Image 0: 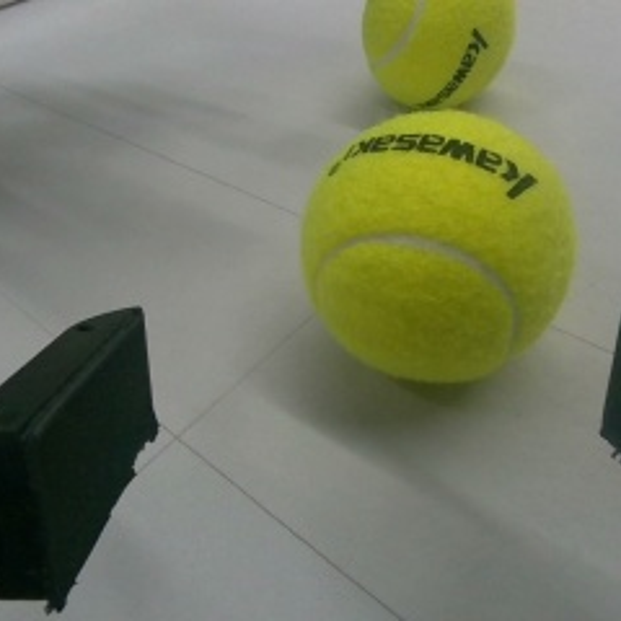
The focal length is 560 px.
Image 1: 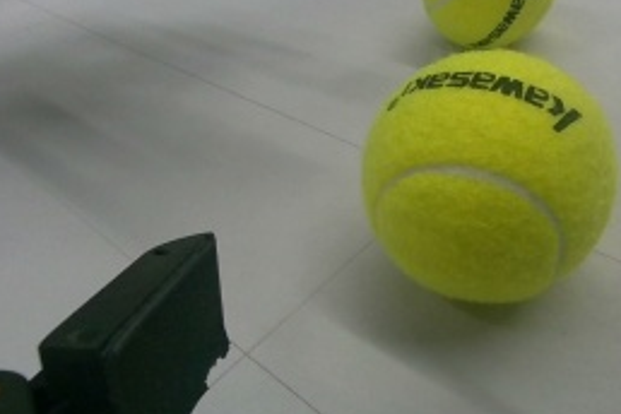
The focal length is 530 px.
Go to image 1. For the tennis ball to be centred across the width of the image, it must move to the left.
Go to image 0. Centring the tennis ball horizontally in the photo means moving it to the left.
